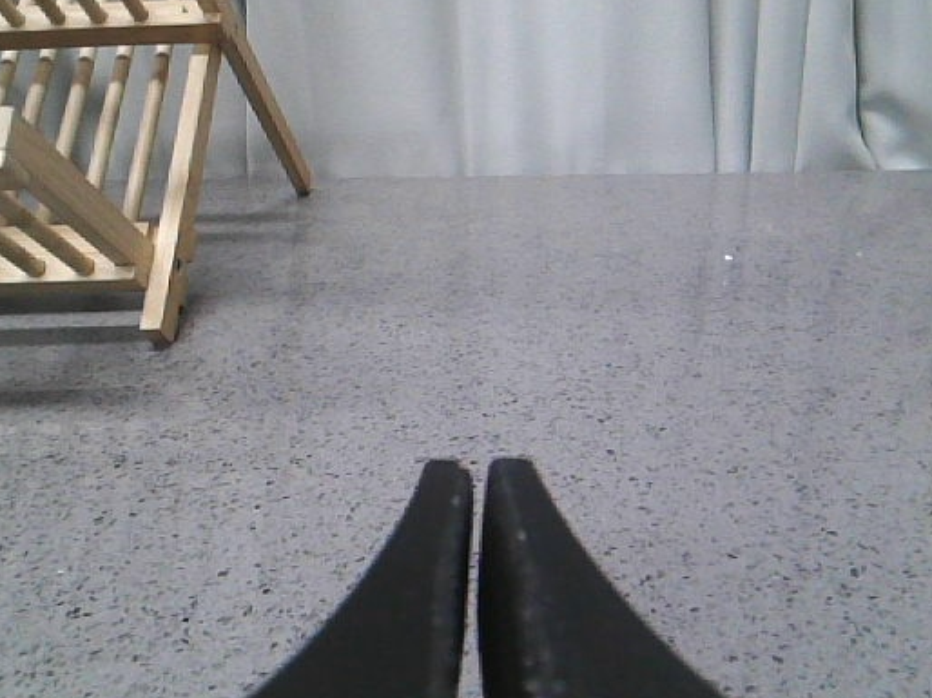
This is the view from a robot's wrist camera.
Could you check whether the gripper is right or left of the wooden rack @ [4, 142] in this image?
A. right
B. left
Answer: A
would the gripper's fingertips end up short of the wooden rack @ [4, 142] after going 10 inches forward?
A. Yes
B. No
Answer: B
